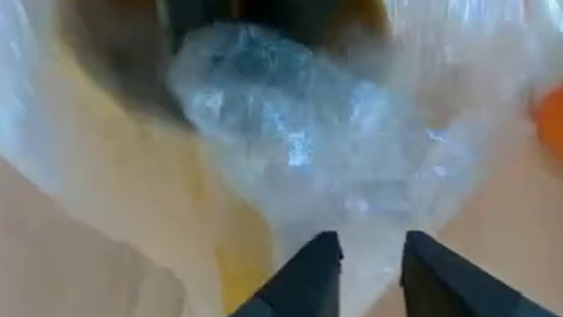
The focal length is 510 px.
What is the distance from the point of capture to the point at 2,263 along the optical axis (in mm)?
199

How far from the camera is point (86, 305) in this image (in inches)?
7.87

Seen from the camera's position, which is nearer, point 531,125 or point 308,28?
point 308,28

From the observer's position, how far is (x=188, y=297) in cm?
20.4

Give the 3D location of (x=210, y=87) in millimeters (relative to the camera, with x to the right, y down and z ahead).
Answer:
(-15, -15, 110)

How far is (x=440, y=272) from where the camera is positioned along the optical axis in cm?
8.0

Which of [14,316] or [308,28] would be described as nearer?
[308,28]

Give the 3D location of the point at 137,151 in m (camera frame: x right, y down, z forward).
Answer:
(-0.057, -0.003, 0.211)

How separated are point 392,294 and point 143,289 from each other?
10.2 cm

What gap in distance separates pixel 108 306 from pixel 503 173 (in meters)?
0.180

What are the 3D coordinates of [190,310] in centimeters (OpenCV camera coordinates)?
(-3.5, 6.0, 20.3)

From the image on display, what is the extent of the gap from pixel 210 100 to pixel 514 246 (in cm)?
17.3

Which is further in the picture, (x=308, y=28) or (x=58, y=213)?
(x=58, y=213)

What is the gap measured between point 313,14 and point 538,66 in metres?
0.177

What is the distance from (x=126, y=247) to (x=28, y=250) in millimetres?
35

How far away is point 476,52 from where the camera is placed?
23.6cm

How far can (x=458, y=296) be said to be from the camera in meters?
0.071

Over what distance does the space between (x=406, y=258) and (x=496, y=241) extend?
0.150 metres

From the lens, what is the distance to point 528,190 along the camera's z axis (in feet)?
0.746

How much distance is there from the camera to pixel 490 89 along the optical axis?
23.4 cm

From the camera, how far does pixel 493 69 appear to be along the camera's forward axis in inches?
9.27
